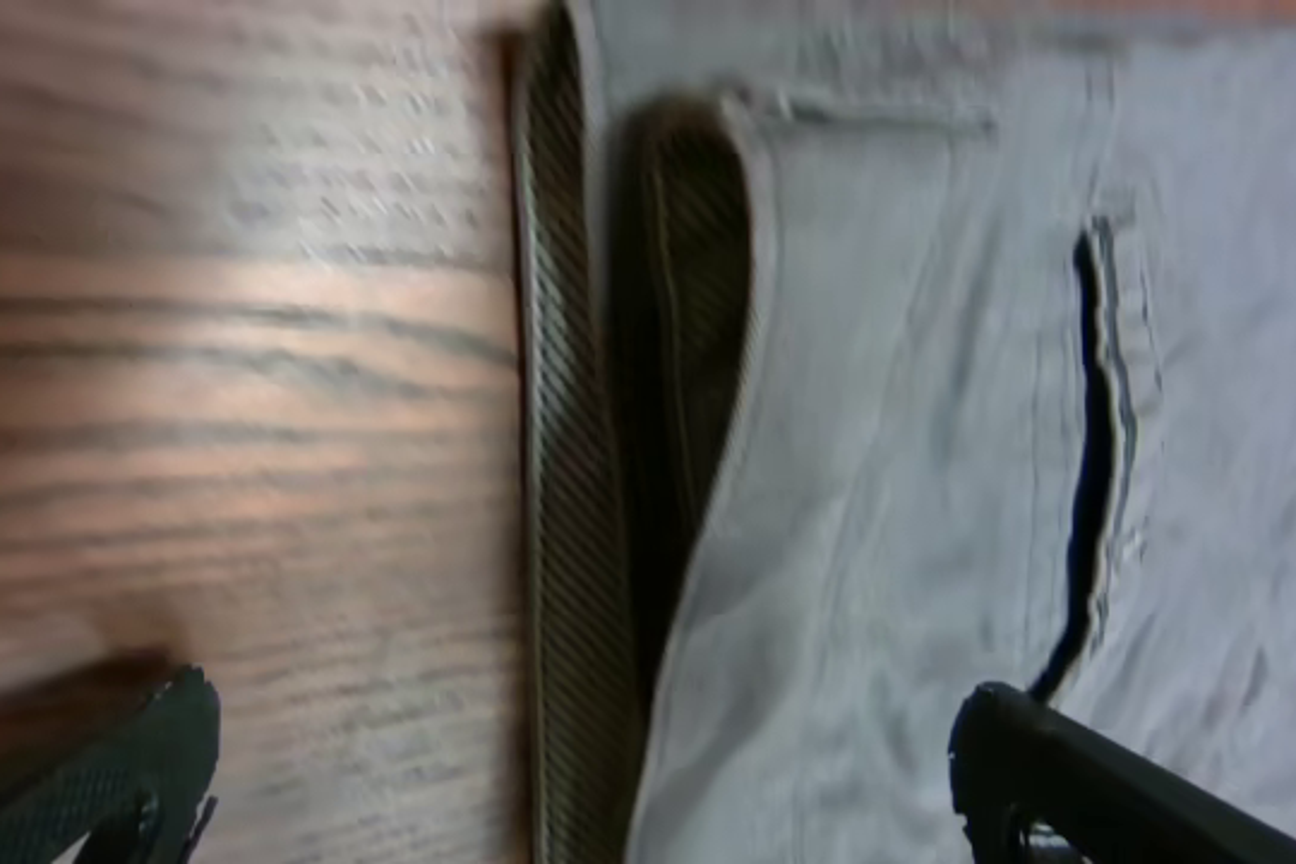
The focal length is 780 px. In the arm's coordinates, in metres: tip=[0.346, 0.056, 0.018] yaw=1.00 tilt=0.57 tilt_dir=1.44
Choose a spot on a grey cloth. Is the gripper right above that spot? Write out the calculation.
Grey cloth: pixel (942, 140)
Going straight down, the gripper lands at: (482, 610)
Gap right in the picture: about 0.053 m
Gap up in the picture: about 0.070 m
Picture right, in the arm's axes = (cos(yaw), sin(yaw)) = (cos(1.00), sin(1.00)) = (0.540, 0.841)
Picture up, in the arm's axes = (-sin(yaw), cos(yaw)) = (-0.841, 0.540)
Move = gap right * picture right + gap up * picture up = 0.053 * (0.540, 0.841) + 0.070 * (-0.841, 0.540) = (-0.030, 0.082) m
New position = tip + move = (0.346, 0.056) + (-0.030, 0.082) = (0.316, 0.138) m
Length of the move = sqrt((-0.030)^2 + 0.082^2) = 0.087 m
Lined up (within 0.02 m)? 0.087 >= 0.02, so no
